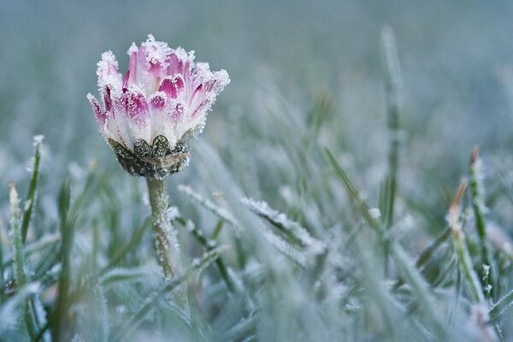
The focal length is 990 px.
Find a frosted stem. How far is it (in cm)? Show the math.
Location: (165, 234)
Edge pixels: (153, 179), (182, 308)
Size in pixels = √((182 − 153)² + (308 − 179)²) = 132 px
Physical size ≈ 1.3 cm
Depth = focal length × physical size ÷ size in pixels = 990 × 1.3 ÷ 132 = 9.8 cm
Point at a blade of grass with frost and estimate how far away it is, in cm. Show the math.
Location: (392, 114)
Edge pixels: (388, 227), (390, 28)
Size in pixels = √((390 − 388)² + (227 − 28)²) = 199 px
Physical size ≈ 2.7 cm
Depth = focal length × physical size ÷ size in pixels = 990 × 2.7 ÷ 199 = 13.4 cm
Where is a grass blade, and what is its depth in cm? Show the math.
Location: (20, 256)
Edge pixels: (9, 183), (32, 339)
Size in pixels = √((32 − 9)² + (339 − 183)²) = 158 px
Physical size ≈ 1.5 cm
Depth = focal length × physical size ÷ size in pixels = 990 × 1.5 ÷ 158 = 9.4 cm
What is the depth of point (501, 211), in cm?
13.0
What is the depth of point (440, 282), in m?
0.106
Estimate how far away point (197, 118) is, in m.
0.094
